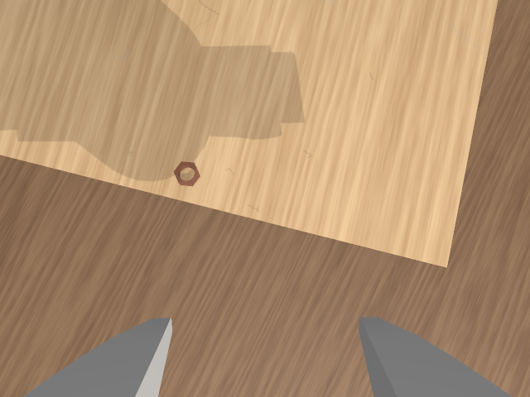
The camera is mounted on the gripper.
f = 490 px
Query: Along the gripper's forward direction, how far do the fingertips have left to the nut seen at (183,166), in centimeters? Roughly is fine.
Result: Approx. 10 centimeters
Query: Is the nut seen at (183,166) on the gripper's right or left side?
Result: Left
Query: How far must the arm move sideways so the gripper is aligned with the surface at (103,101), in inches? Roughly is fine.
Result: Left 3 inches
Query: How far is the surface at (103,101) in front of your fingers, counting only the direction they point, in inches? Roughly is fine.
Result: Approx. 5 inches
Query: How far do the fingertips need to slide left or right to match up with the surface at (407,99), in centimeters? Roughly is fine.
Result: Right 7 centimeters
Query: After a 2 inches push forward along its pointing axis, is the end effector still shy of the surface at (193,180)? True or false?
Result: True
